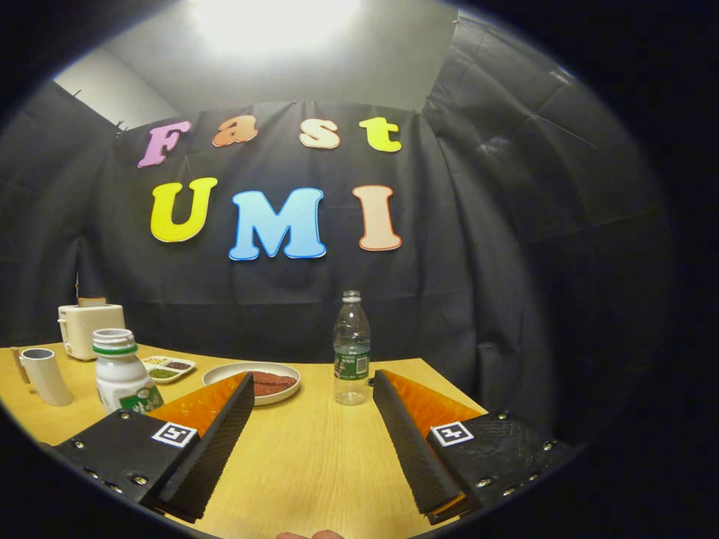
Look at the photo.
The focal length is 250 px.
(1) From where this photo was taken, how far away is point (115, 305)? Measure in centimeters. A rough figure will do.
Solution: 43
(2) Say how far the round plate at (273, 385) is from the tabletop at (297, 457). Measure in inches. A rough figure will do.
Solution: 9
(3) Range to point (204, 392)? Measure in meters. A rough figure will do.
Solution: 0.09
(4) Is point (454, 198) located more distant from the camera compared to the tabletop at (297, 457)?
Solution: yep
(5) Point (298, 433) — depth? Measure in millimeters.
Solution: 266
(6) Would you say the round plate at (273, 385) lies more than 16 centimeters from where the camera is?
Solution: yep
